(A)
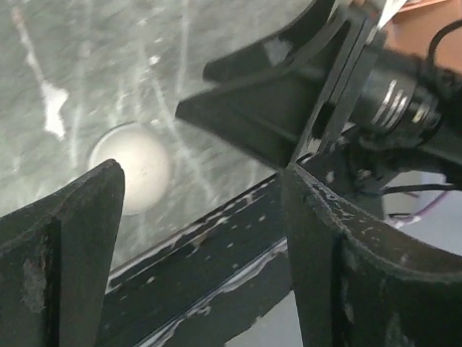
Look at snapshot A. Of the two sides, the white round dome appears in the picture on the left.
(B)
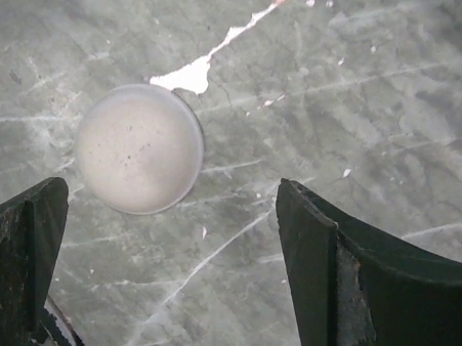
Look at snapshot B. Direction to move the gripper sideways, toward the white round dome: left.
